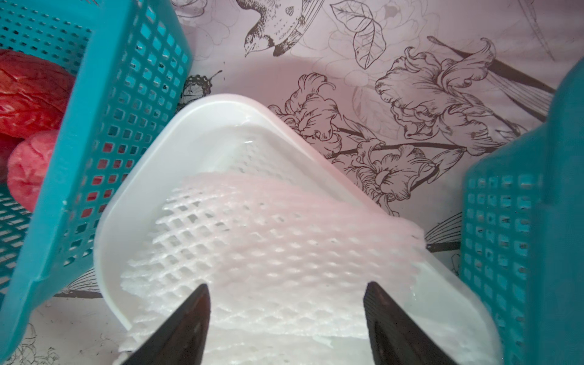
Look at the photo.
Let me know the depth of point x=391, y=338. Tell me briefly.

Roughly 7.3 cm.

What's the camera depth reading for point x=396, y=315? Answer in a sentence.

The camera is 7.3 cm from point x=396, y=315.

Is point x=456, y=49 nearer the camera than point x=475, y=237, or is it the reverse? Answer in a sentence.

The closer one is point x=475, y=237.

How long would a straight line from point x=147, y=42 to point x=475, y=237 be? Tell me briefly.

Looks like 25.5 cm.

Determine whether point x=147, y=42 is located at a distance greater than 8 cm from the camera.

Yes.

